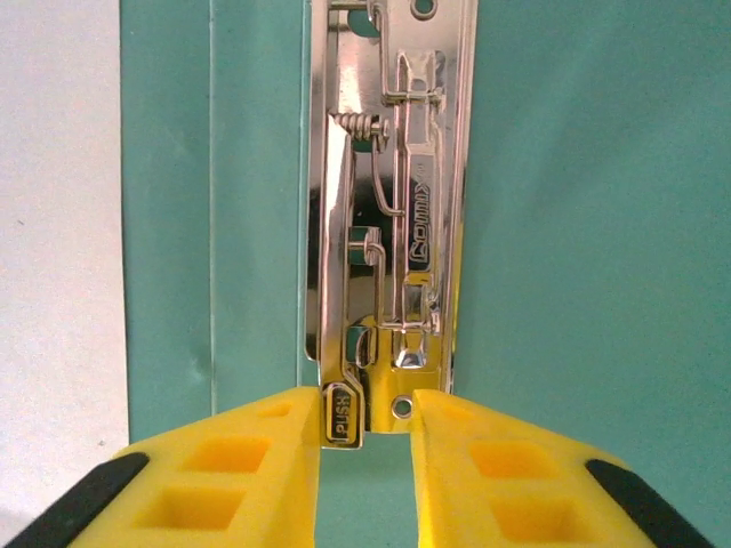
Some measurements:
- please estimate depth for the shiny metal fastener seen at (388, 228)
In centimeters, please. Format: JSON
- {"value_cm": 9.5}
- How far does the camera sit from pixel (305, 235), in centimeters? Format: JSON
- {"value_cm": 10.0}
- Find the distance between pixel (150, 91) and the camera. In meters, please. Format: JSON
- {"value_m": 0.096}
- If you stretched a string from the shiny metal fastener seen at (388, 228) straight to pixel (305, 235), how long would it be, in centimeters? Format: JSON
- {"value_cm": 1.9}
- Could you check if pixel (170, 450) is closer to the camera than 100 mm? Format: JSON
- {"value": true}
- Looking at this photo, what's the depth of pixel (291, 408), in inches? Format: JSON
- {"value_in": 3.2}
